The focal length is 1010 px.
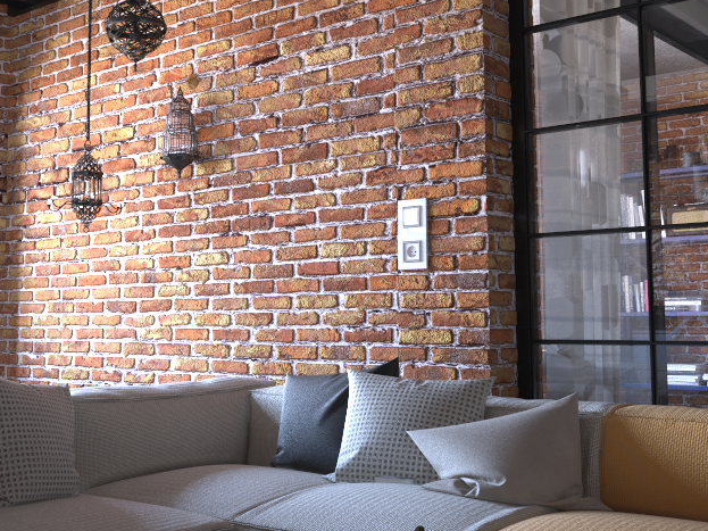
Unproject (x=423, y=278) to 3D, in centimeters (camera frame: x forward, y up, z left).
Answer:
(369, -4, -25)

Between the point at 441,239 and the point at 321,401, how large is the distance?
2.49ft

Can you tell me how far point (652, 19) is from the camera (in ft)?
11.2

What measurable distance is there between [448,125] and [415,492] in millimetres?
1446

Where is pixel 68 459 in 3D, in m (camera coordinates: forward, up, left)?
(2.82, -0.55, 0.81)

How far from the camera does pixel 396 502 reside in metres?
2.64

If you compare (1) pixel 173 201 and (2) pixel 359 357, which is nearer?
(2) pixel 359 357

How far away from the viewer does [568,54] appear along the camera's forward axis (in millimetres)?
3602

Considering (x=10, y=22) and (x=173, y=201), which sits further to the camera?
(x=10, y=22)

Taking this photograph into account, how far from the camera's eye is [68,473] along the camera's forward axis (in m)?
2.79

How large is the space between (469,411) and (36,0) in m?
3.45

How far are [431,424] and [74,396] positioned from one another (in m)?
1.13

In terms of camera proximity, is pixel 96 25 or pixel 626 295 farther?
pixel 96 25

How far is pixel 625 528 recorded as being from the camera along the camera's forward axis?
235 centimetres

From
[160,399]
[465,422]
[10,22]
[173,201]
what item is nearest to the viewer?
[465,422]

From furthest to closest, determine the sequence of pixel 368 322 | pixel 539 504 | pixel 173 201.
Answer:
pixel 173 201 > pixel 368 322 > pixel 539 504

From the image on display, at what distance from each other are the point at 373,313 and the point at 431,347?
0.28m

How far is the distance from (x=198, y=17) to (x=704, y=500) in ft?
9.68

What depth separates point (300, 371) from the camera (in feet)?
13.2

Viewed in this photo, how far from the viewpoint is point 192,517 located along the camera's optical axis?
2.63 m

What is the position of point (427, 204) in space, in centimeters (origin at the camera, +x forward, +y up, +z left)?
(369, 22, -27)

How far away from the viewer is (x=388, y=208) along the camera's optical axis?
12.5 ft

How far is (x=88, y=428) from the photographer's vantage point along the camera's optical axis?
3152mm
